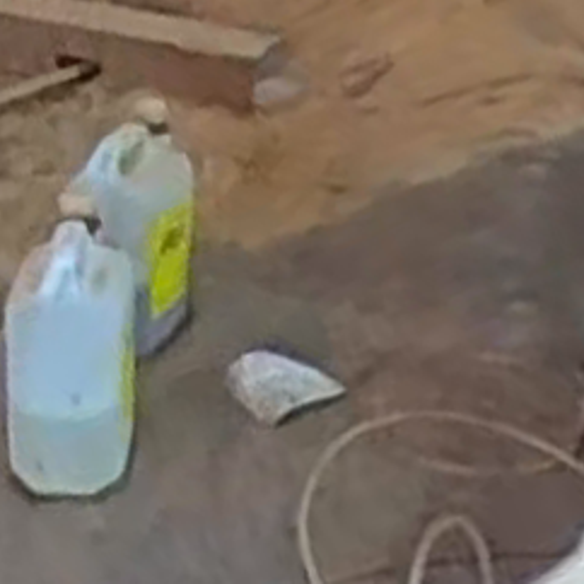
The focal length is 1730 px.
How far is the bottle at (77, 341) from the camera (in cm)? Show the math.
Opposite edges: (68, 219), (68, 498)
True size ≈ 30.4 cm
Apparent size = 498 − 219 = 279 px
Distance = focal length × true size ÷ apparent size = 1730 × 30.4 ÷ 279 = 188.5 cm
